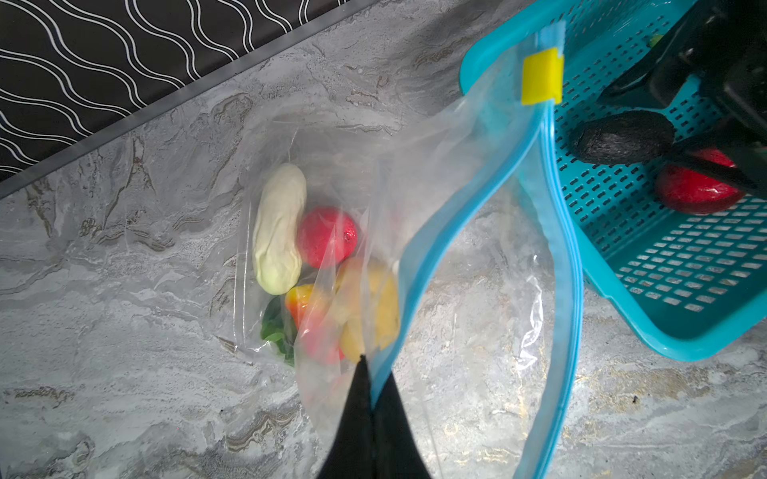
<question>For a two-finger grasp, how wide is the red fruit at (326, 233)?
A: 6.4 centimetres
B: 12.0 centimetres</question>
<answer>A</answer>
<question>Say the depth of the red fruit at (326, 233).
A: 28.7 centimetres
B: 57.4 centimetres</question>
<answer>A</answer>
